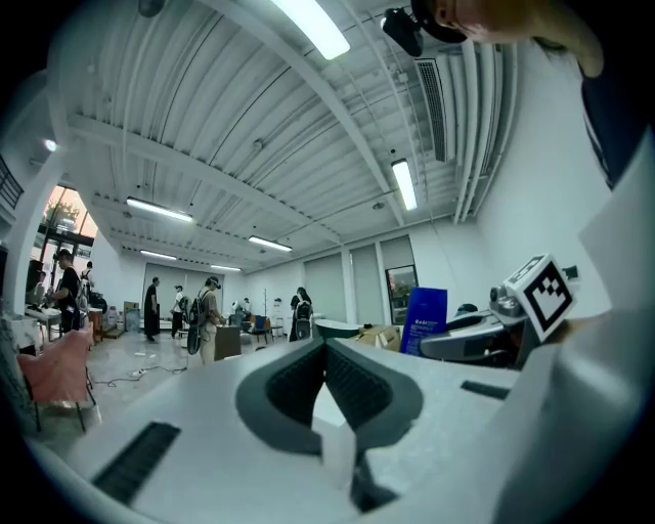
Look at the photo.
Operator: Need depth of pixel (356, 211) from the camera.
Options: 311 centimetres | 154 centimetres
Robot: 311 centimetres
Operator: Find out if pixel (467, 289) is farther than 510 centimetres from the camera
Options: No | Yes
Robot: No
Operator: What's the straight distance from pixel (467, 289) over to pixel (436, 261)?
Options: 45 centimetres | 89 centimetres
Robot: 89 centimetres
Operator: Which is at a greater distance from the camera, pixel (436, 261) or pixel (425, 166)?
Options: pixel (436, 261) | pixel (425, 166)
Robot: pixel (436, 261)
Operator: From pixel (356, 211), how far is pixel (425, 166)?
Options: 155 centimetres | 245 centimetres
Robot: 155 centimetres
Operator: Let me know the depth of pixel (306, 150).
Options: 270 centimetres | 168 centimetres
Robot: 168 centimetres
